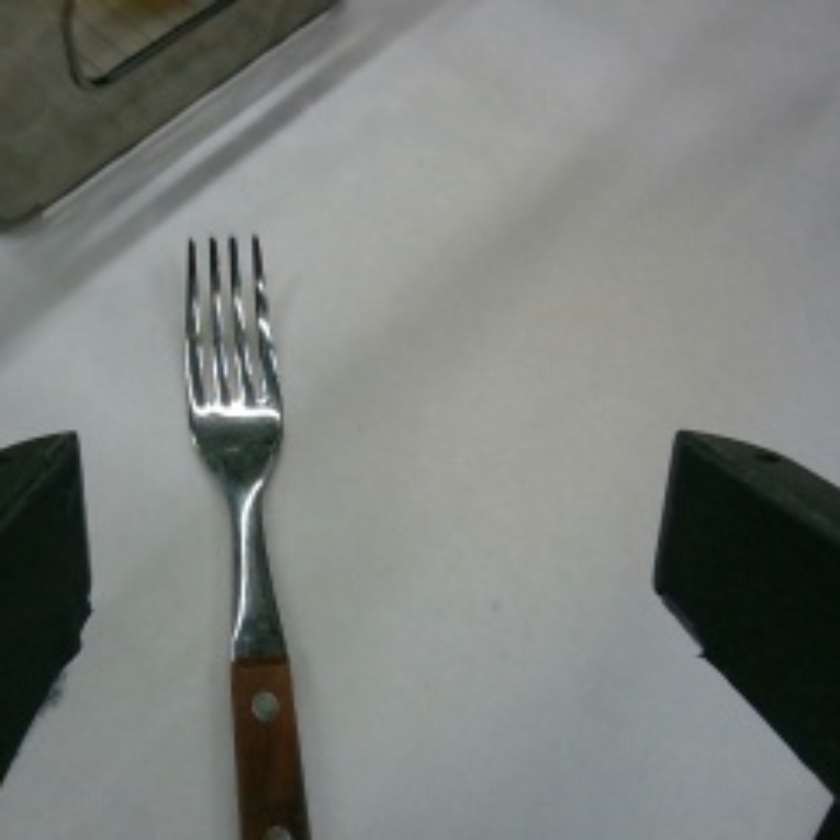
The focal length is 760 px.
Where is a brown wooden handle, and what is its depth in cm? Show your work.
Location: (267, 722)
Edge pixels: (236, 754), (299, 747)
Size in pixels = sqrt((299 - 236)**2 + (754 - 747)**2) = 63 px
Actual size ~ 1.3 cm
Distance = focal length * actual size / size in pixels = 760 * 1.3 / 63 = 15.7 cm
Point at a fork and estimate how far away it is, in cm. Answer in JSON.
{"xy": [236, 400], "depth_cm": 20.0}
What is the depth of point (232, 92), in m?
0.239
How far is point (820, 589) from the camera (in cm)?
7.2
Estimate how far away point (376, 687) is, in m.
0.178
